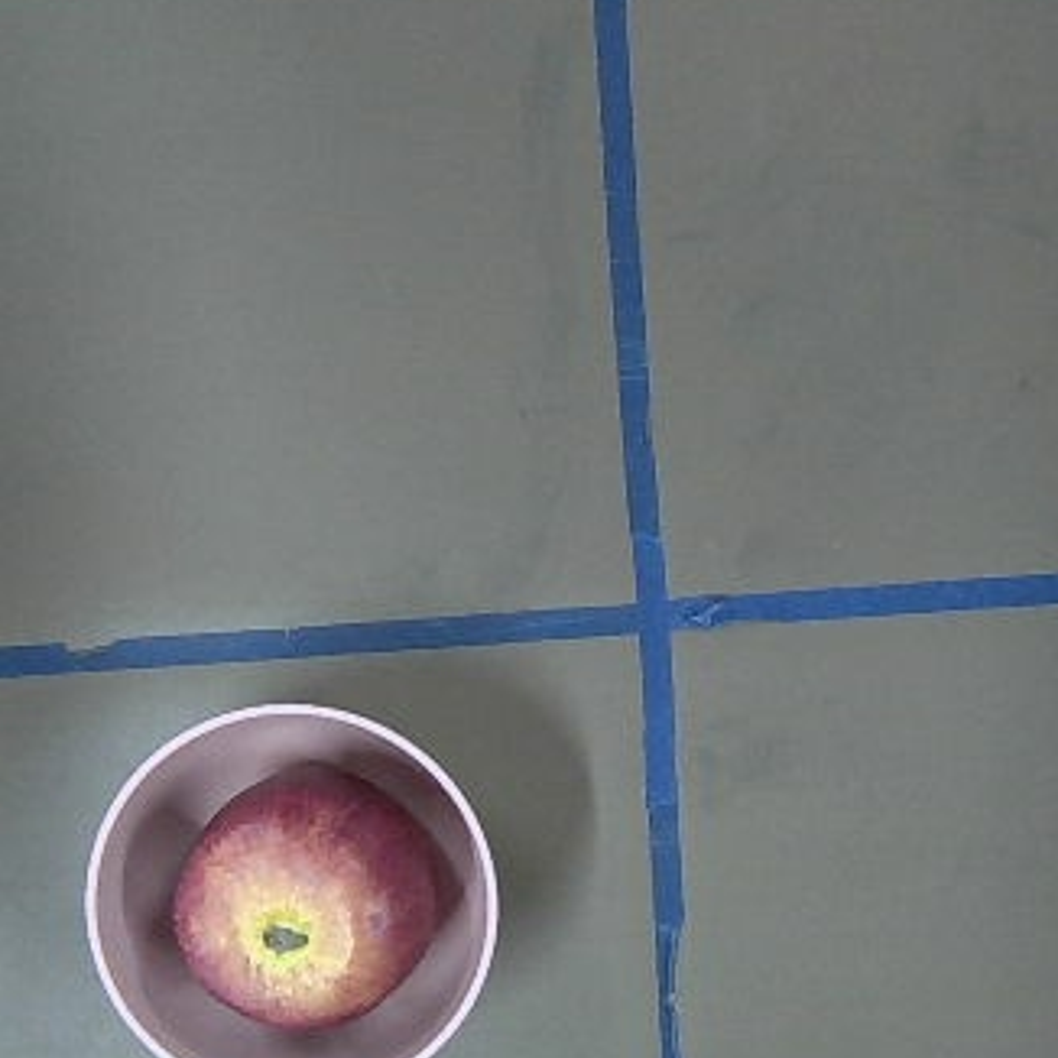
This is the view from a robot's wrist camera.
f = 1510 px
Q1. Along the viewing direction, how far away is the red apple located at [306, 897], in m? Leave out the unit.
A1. 0.449

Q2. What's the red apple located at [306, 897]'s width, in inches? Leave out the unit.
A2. 3.1

